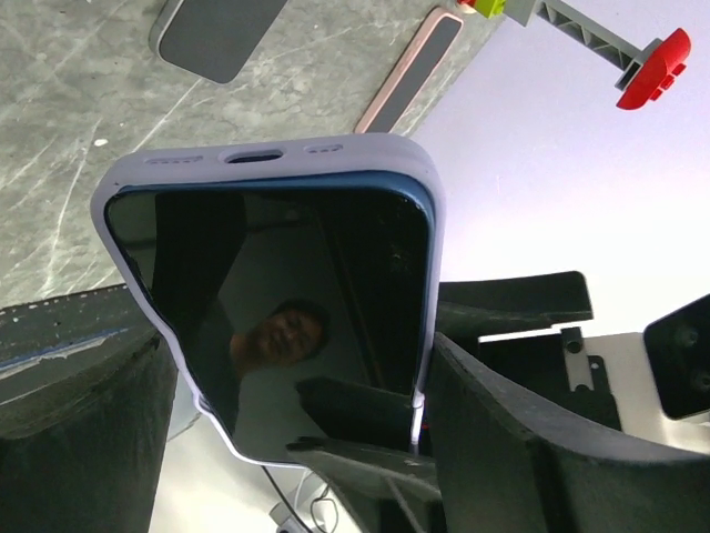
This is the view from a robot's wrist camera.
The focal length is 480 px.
The distance from the camera to point column 68, row 312 is 35 centimetres.
Going straight from point column 291, row 252 to point column 74, row 391 covers 5 centimetres.
The extra depth of point column 372, row 403 over point column 291, row 252 is 4 centimetres.
The depth gap between point column 184, row 297 and the farther point column 409, row 108 is 50 centimetres.
Point column 141, row 493 is at a depth of 10 centimetres.
Between point column 184, row 297 and point column 141, row 493, the distance is 5 centimetres.
The depth of point column 74, row 391 is 8 centimetres.
Going straight from point column 409, row 108 to point column 68, row 312 covers 46 centimetres.
